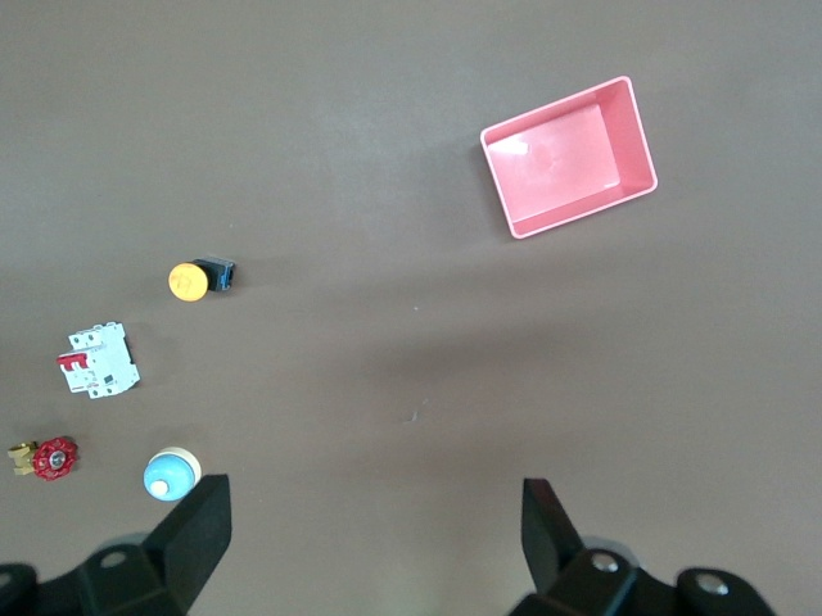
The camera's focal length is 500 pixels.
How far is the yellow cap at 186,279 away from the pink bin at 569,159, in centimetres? 41.5 cm.
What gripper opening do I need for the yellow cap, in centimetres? 3.8 cm.
